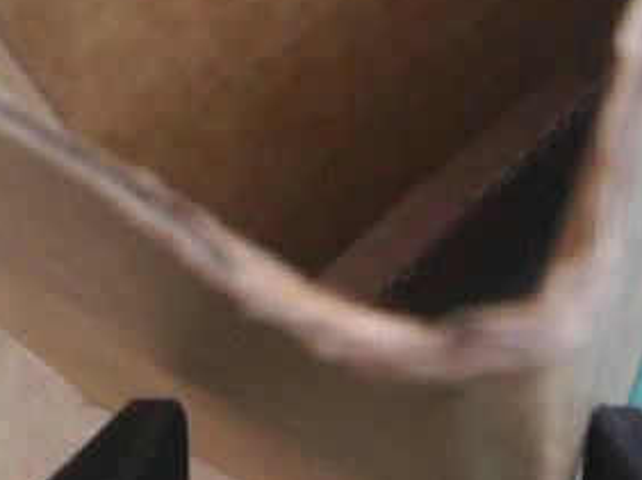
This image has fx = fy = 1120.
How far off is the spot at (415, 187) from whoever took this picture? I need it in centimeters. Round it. 25
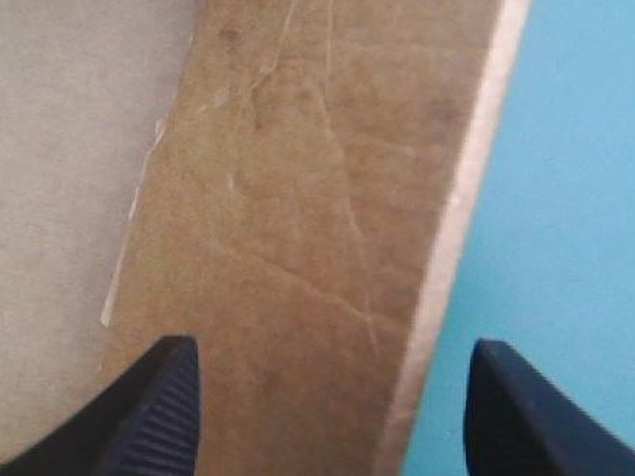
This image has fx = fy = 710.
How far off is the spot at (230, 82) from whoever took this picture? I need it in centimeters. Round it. 17
